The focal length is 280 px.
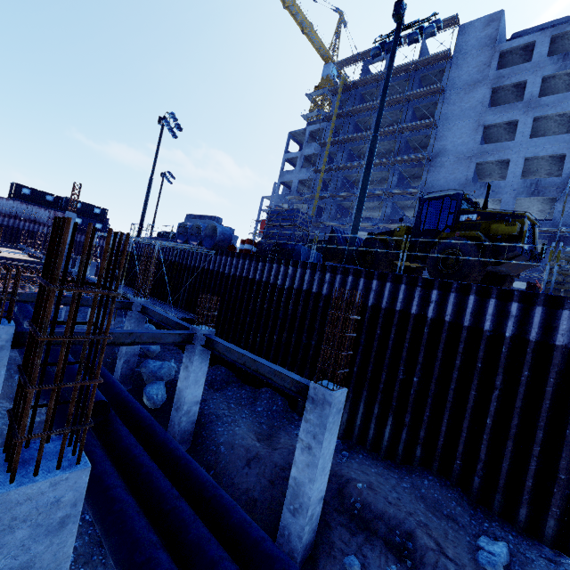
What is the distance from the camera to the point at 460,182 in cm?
3062

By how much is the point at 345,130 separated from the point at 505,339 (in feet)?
135

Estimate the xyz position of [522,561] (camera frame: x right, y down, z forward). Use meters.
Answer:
(5.22, 6.08, 6.27)

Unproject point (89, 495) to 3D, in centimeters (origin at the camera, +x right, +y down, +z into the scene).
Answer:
(-397, 427, 578)

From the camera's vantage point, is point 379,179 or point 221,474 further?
point 379,179

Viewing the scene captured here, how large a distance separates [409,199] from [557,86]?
55.7 ft

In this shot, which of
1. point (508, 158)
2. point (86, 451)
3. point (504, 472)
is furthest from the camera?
point (508, 158)

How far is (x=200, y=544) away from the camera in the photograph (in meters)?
5.04

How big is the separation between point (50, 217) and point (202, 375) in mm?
47610

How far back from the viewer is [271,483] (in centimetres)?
812

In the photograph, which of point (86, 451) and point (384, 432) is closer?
point (86, 451)

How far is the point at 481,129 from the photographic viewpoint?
30.1m

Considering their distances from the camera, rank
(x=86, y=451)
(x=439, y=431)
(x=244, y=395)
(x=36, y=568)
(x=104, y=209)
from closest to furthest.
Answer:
(x=36, y=568), (x=86, y=451), (x=439, y=431), (x=244, y=395), (x=104, y=209)

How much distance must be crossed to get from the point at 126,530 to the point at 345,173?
4190 cm

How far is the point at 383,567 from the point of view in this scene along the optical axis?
6.02 m

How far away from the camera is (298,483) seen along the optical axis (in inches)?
243

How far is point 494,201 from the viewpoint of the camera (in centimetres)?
3030

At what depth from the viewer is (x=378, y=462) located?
900 centimetres

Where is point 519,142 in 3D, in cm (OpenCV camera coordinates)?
(2291, -1387, 2783)

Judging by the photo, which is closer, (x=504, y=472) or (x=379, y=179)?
(x=504, y=472)

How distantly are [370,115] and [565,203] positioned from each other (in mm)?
24822

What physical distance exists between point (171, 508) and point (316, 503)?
9.84 ft

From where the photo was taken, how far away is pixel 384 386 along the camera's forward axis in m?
9.65
